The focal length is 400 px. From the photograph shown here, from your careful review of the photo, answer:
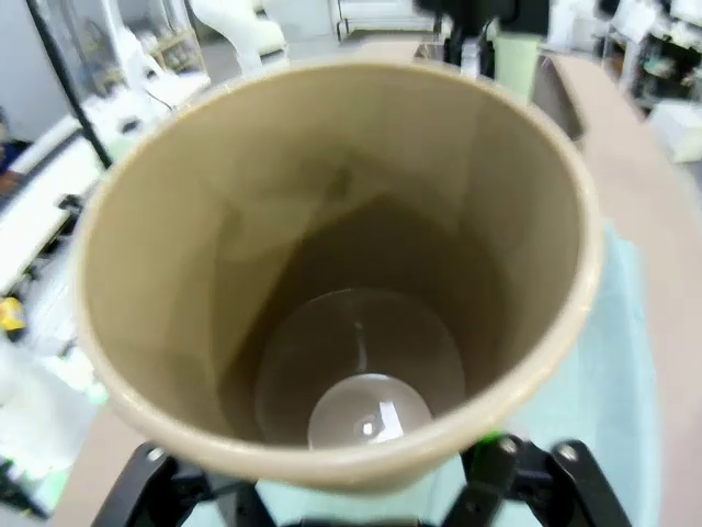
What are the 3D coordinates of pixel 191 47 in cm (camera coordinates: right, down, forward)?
(-141.6, -193.1, 283.9)

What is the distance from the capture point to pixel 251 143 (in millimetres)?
108

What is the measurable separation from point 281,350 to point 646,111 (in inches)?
124.13

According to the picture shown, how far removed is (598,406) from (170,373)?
0.952 ft

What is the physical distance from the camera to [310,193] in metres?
0.126

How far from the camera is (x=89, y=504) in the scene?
0.242 m

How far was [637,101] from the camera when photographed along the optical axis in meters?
2.183

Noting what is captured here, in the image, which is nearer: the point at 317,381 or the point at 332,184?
the point at 332,184

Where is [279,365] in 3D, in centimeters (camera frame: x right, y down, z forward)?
(-3.0, 3.6, 14.9)

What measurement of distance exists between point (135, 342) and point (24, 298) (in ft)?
2.769

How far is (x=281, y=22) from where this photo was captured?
3644mm

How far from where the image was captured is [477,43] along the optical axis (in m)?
0.200

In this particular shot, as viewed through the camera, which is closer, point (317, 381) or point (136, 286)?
point (136, 286)

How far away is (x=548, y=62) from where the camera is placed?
657 millimetres

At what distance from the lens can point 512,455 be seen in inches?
3.50

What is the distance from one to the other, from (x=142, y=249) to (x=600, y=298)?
34.9 cm

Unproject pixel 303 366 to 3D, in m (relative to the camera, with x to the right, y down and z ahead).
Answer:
(-0.021, 0.037, 0.154)

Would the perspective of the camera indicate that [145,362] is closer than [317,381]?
Yes

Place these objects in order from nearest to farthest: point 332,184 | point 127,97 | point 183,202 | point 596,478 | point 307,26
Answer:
point 596,478 → point 183,202 → point 332,184 → point 127,97 → point 307,26

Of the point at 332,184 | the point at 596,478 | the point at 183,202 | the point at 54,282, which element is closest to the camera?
the point at 596,478

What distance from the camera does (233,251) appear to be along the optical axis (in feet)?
0.397

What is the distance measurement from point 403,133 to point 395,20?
426.9cm

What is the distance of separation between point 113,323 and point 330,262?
85 mm
